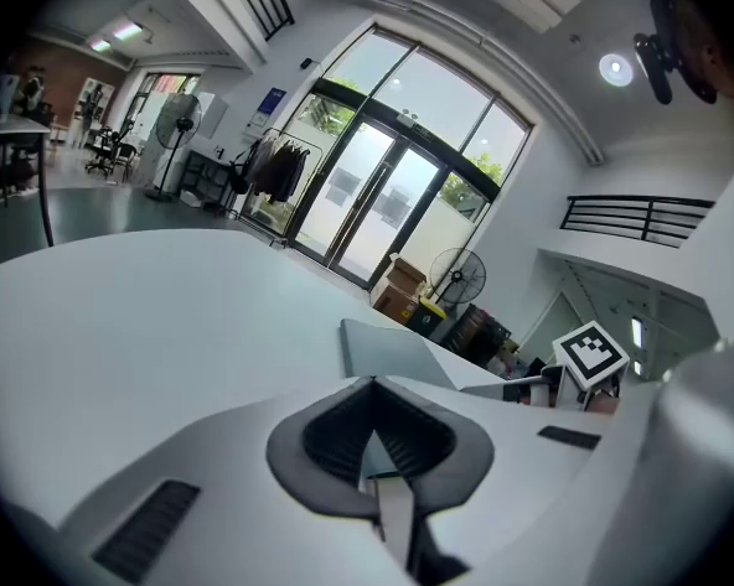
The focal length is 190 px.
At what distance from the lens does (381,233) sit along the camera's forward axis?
2.826 m

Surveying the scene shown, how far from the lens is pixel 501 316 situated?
2.939m

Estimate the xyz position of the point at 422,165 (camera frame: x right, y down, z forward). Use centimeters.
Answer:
(84.3, -196.7, 247.2)

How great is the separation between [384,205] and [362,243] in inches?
27.14

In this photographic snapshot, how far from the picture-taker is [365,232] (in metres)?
2.824

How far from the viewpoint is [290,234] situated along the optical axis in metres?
2.800

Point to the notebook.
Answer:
[396,349]

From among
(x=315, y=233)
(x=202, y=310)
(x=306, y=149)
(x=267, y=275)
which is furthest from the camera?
(x=315, y=233)

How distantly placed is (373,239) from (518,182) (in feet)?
8.461

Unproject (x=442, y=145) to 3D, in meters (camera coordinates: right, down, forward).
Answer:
(1.140, -2.257, 2.287)

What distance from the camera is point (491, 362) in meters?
2.566

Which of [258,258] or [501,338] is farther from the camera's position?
[501,338]

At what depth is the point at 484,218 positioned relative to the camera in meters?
2.604

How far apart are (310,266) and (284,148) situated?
168.8cm

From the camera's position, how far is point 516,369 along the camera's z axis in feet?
8.808

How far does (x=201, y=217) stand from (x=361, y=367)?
2973mm

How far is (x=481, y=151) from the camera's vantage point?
2323 millimetres

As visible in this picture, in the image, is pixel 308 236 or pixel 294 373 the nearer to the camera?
pixel 294 373
